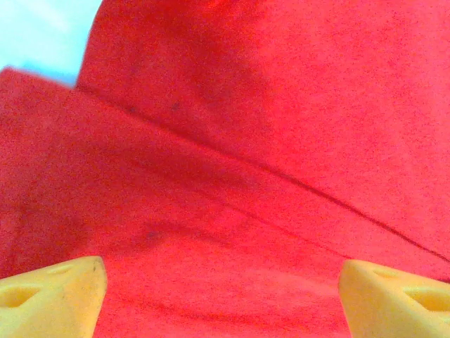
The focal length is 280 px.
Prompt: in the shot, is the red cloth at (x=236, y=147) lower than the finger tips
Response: no

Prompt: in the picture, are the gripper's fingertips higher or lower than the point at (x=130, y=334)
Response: higher

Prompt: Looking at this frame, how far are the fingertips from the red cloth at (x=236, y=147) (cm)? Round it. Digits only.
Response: 6

